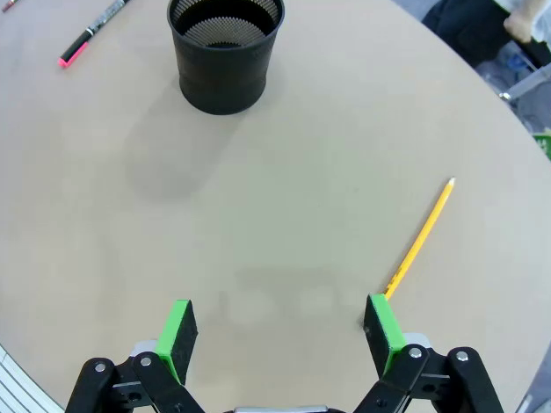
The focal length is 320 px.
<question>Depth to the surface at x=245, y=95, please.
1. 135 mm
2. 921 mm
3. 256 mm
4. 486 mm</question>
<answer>3</answer>
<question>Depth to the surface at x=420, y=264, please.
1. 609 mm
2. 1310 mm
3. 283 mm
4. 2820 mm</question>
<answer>3</answer>
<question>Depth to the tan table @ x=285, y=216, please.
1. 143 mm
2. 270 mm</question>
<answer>2</answer>
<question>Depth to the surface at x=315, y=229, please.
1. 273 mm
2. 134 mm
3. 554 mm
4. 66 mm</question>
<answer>1</answer>
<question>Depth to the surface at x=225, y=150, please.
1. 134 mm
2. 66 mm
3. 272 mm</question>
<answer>3</answer>
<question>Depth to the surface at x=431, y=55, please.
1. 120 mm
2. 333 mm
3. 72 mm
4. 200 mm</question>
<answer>2</answer>
